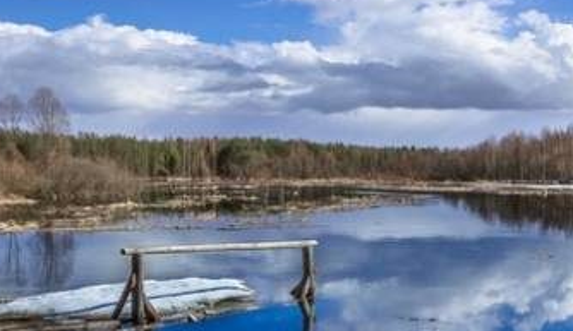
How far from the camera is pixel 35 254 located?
30.8m

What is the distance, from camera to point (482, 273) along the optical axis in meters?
25.4

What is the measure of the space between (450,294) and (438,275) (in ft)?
11.8

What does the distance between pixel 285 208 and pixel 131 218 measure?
14761 mm

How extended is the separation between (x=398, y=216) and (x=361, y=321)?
3590cm

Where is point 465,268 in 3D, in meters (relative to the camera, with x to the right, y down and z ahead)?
(5.71, 3.30, 26.67)

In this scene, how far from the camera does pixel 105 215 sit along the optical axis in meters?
53.2

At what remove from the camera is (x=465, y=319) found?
17822 millimetres

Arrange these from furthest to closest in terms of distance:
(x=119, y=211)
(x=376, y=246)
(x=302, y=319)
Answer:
(x=119, y=211), (x=376, y=246), (x=302, y=319)

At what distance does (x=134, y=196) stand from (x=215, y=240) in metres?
40.4

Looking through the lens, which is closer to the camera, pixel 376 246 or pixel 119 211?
pixel 376 246

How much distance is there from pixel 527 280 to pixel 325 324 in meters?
9.02

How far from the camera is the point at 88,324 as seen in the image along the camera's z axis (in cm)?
1638

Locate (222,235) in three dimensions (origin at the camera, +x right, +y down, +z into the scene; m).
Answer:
(-2.94, 3.23, 37.91)

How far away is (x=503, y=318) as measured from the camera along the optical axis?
18056 millimetres

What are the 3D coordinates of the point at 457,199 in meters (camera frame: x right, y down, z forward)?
(16.16, 3.36, 80.07)

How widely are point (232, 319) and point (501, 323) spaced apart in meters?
5.67

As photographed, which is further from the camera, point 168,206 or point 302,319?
point 168,206

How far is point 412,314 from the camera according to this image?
18321mm

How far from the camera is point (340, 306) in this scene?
1949 centimetres

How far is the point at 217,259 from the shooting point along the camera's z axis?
29290mm

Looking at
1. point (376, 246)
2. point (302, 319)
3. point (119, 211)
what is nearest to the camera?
point (302, 319)
